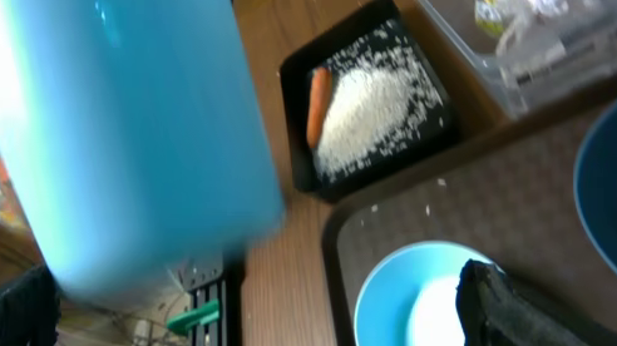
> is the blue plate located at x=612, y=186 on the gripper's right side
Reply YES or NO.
YES
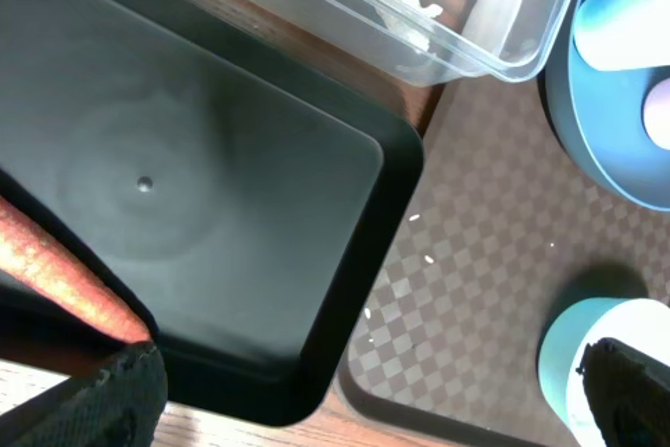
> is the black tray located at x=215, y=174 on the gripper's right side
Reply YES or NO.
NO
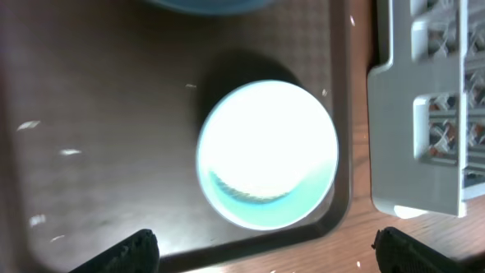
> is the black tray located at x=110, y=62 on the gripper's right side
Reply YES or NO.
NO
